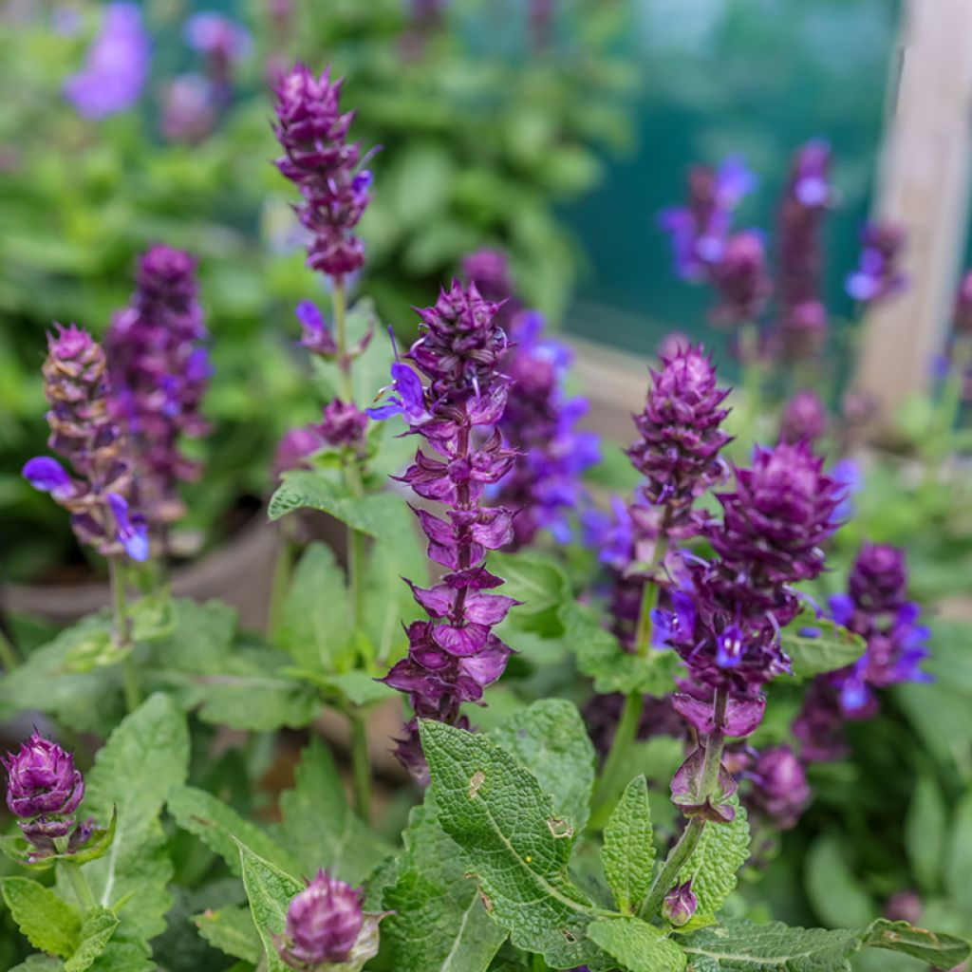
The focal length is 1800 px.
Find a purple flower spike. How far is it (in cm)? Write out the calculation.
Position in the image: (464, 524)
Opposite edges: (426, 776), (457, 283)
Span in pixels = √((457 − 426)² + (776 − 283)²) = 494 px
True span ≈ 8.8 cm
Depth = focal length × true span ÷ span in pixels = 1800 × 8.8 ÷ 494 = 32.1 cm
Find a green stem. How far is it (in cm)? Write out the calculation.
Position in the image: (633, 700)
Opposite edges: (601, 825), (664, 522)
Span in pixels = √((664 − 601)² + (825 − 522)²) = 309 px
True span ≈ 6.7 cm
Depth = focal length × true span ÷ span in pixels = 1800 × 6.7 ÷ 309 = 39.0 cm
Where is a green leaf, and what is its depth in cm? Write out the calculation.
Position in the image: (139, 810)
Opposite edges: (131, 928), (153, 695)
Span in pixels = √((153 − 131)² + (928 − 695)²) = 234 px
True span ≈ 4.8 cm
Depth = focal length × true span ÷ span in pixels = 1800 × 4.8 ÷ 234 = 36.9 cm
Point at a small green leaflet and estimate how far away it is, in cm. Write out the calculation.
Position in the image: (629, 847)
Opposite edges: (625, 912), (635, 776)
Span in pixels = √((635 − 625)² + (912 − 776)²) = 136 px
True span ≈ 2.5 cm
Depth = focal length × true span ÷ span in pixels = 1800 × 2.5 ÷ 136 = 33.1 cm
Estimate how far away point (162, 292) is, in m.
0.449
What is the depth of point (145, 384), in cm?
45.2
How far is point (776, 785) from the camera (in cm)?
39.5
